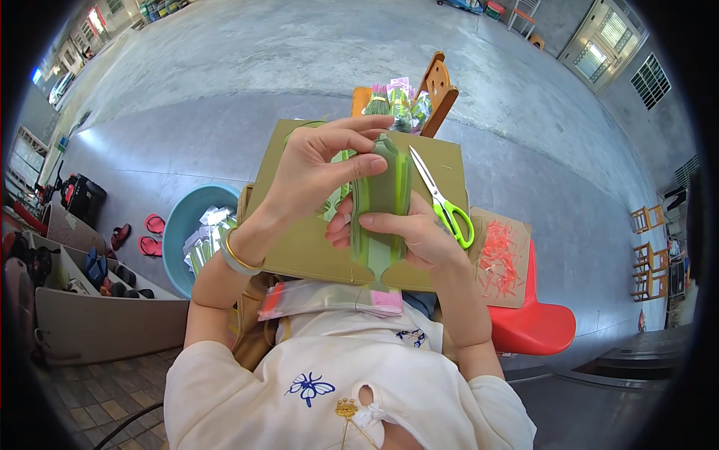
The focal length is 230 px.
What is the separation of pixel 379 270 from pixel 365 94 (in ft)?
2.690

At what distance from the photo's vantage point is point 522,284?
23.24 inches

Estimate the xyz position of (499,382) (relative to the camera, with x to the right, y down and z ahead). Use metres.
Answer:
(0.170, 0.182, 0.181)

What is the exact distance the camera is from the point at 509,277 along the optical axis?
0.595 metres

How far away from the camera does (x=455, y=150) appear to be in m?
0.491

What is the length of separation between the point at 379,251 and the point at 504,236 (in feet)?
1.968

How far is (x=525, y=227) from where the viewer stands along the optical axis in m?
0.627

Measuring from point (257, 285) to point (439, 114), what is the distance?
0.695 meters

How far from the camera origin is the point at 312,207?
185 mm

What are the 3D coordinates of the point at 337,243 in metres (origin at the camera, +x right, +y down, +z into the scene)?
(-0.017, 0.018, 0.244)

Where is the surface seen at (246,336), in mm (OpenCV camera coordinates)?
(-189, 193, 340)

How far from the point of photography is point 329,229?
21.8 centimetres

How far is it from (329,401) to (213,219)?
0.648 m

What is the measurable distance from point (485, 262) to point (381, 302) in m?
0.428

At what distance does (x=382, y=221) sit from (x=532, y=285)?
2.374ft

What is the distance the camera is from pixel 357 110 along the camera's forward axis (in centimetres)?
79.4

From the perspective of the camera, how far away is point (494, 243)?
24.16 inches

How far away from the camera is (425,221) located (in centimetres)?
20.5
